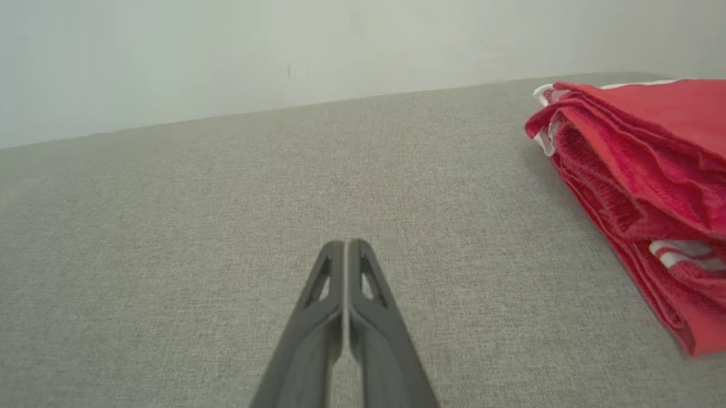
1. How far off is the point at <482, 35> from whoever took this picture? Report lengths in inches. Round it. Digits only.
22
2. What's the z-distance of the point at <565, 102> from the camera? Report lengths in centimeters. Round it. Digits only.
22
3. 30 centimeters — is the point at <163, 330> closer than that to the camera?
yes
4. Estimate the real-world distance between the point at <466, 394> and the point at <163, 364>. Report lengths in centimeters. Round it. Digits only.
15
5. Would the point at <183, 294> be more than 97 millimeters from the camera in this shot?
yes
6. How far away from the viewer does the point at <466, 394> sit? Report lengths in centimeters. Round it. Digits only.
16
